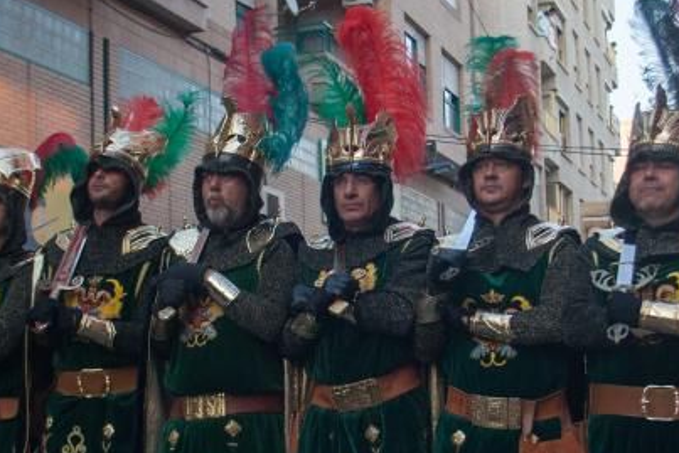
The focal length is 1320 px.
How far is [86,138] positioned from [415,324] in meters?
12.1

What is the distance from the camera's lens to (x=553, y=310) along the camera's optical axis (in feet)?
15.0

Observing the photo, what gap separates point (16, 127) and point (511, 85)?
35.7 ft

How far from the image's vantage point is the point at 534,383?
15.2 ft

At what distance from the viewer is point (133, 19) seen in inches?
700

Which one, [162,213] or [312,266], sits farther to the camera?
[162,213]

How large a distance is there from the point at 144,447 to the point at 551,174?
102ft

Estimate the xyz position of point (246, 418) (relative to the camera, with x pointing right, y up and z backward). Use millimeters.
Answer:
(-370, -768, -5226)

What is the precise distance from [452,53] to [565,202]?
11.8 metres

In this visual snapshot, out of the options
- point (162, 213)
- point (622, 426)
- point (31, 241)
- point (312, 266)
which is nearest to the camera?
point (622, 426)

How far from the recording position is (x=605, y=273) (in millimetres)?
4770

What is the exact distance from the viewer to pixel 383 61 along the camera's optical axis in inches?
214

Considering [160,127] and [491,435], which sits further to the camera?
[160,127]

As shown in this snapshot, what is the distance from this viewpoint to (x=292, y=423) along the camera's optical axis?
5196 millimetres

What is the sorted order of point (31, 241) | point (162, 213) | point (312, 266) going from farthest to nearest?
point (162, 213)
point (31, 241)
point (312, 266)

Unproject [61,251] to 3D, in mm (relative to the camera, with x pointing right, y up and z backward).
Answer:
(-1217, -113, -5781)

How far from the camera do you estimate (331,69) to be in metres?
5.45

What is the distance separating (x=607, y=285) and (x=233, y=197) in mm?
1606

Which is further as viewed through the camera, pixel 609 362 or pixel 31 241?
pixel 31 241

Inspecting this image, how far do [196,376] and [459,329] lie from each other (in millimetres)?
1141

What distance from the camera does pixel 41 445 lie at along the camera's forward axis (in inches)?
223

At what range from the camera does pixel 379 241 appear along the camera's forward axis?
518 cm

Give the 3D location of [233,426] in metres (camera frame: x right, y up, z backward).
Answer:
(-0.42, -0.80, -5.20)
